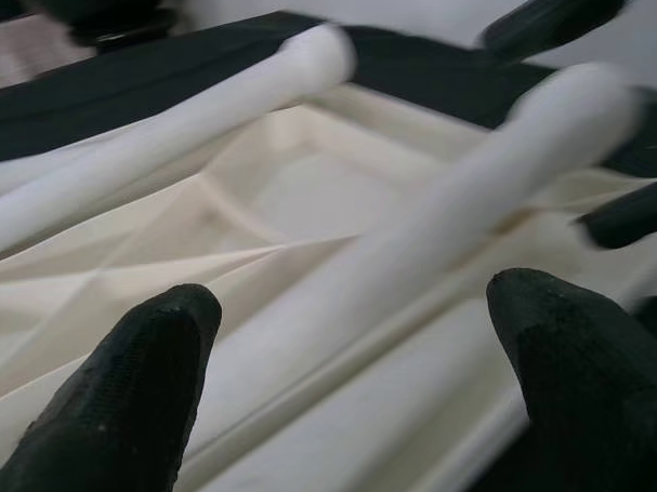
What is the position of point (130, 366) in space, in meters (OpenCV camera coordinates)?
(-0.030, 0.018, 0.067)

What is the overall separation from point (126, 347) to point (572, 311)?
7.4 cm

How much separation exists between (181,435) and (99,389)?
0.71 inches

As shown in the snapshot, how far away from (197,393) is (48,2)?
3.496ft

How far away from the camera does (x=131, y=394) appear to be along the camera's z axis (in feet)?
0.211

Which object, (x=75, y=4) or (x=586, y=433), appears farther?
(x=75, y=4)

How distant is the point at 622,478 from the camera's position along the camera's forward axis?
0.060 m

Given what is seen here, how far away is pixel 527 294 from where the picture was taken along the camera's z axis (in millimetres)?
86

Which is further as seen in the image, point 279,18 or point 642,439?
point 279,18

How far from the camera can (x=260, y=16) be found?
0.760 m

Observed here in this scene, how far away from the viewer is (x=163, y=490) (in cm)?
6.7

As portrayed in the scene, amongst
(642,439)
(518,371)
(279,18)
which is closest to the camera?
(642,439)

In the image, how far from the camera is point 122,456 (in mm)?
59

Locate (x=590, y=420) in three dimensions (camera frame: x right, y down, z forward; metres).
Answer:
(0.039, 0.026, 0.066)

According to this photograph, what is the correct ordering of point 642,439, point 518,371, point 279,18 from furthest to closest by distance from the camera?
1. point 279,18
2. point 518,371
3. point 642,439

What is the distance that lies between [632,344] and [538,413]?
2.3 centimetres

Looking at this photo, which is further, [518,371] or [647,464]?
[518,371]

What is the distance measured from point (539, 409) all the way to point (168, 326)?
2.68 inches

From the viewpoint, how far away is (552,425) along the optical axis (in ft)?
0.246

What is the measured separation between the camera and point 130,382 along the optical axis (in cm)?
6.5

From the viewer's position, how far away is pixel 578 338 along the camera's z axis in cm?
7.0

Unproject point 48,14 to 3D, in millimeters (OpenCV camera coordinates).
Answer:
(-555, -459, 872)

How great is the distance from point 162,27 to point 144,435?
0.891 m
